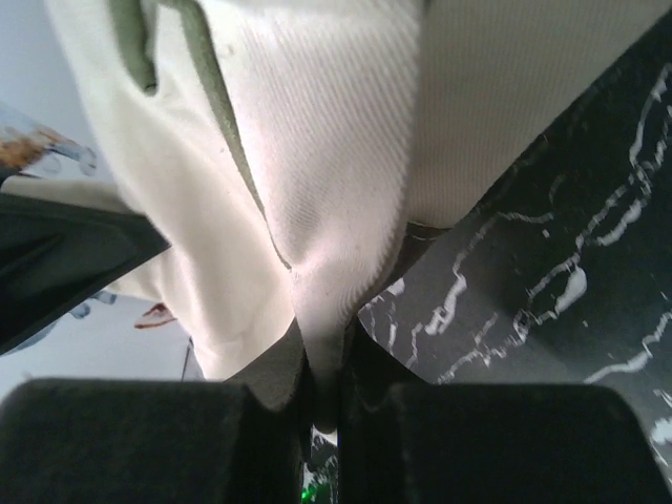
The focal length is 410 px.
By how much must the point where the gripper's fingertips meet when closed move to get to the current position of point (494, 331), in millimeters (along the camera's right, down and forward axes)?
(101, 27, 108)

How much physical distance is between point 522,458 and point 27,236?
0.166 m

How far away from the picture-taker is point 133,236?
15.4cm

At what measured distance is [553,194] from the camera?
0.225 metres

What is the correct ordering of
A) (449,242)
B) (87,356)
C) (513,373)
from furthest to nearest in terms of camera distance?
(87,356), (449,242), (513,373)

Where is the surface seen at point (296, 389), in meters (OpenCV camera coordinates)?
(-0.007, 0.024, 0.074)

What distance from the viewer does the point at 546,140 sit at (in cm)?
22.7

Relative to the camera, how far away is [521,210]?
240mm

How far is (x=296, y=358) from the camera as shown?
0.300 ft

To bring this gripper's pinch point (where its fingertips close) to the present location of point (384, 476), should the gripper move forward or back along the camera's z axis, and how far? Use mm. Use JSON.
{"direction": "back", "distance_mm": 113}

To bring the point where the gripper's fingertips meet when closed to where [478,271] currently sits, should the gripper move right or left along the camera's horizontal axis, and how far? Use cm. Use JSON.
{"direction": "right", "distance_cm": 9.3}

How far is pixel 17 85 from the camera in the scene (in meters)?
0.364

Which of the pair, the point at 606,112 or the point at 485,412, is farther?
the point at 606,112

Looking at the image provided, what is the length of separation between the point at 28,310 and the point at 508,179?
245 mm

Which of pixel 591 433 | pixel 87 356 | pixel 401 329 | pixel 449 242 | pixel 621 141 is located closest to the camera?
pixel 591 433

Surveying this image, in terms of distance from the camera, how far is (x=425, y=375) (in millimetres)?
301

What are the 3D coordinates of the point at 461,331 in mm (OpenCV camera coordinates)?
(84, 50, 276)

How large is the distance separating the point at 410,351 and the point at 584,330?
12.6 centimetres

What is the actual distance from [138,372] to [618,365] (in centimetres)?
66.0

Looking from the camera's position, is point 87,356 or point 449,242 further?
point 87,356

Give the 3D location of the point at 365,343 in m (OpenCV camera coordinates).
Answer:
(0.007, 0.021, 0.101)

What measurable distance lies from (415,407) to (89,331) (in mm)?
638

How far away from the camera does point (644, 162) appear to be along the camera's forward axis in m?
0.193

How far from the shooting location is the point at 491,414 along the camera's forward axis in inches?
1.24

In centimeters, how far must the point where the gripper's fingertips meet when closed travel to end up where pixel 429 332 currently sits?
16.7

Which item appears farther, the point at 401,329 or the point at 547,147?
the point at 401,329
